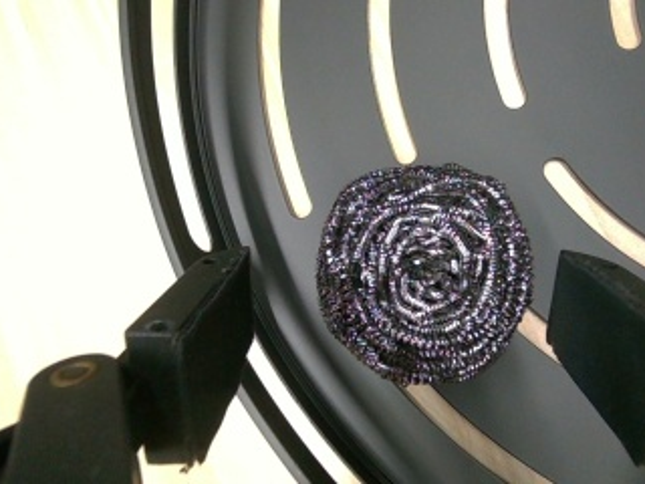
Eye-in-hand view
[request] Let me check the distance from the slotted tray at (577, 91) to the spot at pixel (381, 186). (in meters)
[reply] about 0.081 m
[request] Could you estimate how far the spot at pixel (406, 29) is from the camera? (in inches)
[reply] about 6.0 in
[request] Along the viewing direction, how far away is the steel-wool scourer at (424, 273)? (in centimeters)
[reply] about 10.6 cm
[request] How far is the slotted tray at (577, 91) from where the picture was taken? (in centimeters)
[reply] about 13.8 cm
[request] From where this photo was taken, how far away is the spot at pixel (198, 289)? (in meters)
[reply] about 0.082 m
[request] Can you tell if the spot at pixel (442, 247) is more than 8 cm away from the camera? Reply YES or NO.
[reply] YES
